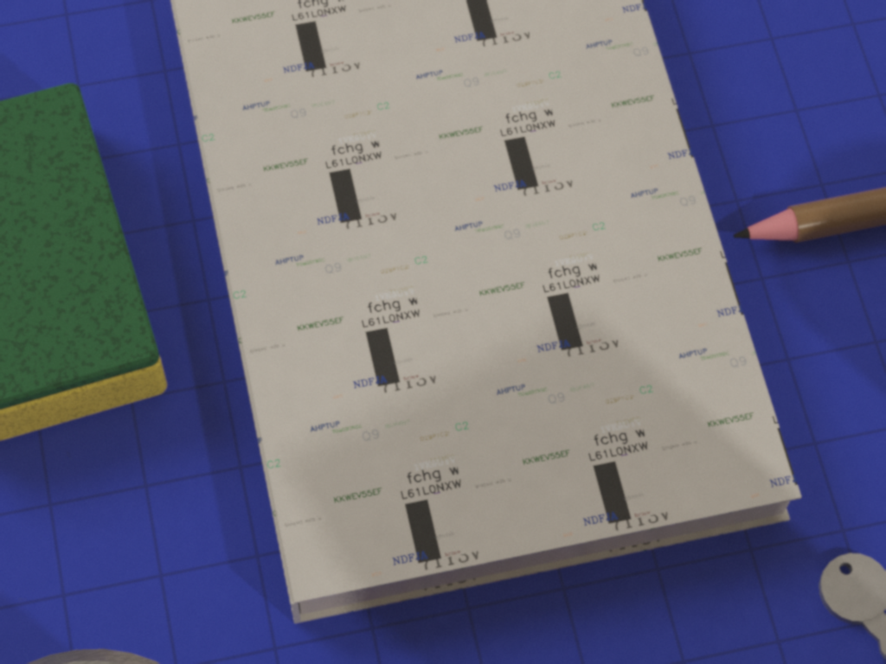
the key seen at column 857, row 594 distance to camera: 23.4 inches
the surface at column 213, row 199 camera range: 24.8 inches
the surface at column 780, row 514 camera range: 23.9 inches
